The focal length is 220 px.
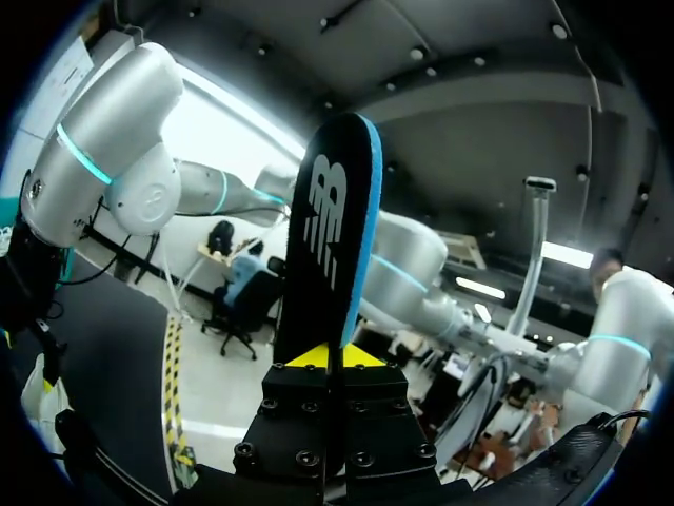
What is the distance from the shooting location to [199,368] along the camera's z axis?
138.0 centimetres

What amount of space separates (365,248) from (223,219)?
3056 mm

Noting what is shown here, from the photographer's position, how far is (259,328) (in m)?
2.074

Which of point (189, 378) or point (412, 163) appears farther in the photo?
point (412, 163)

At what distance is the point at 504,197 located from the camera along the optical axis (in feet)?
8.127

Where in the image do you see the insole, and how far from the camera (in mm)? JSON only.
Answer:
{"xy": [332, 233], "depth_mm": 117}

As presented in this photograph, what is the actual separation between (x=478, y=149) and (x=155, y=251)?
4.293 meters

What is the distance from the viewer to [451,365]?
2239 millimetres

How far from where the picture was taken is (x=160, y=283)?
220.6cm

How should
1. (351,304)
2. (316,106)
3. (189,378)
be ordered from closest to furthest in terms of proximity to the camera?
(351,304)
(189,378)
(316,106)

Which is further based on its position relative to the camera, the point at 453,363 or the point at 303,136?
the point at 303,136

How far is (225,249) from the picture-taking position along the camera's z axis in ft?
8.477

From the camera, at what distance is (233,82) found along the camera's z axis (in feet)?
6.476

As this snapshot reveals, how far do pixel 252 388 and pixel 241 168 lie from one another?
8.667 feet

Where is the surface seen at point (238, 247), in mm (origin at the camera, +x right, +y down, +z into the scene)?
(-1310, -160, 2706)

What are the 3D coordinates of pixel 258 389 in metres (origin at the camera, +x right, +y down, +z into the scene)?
(-0.690, 1.121, 1.593)

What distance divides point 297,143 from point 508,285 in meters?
4.415

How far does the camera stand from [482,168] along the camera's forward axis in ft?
7.609
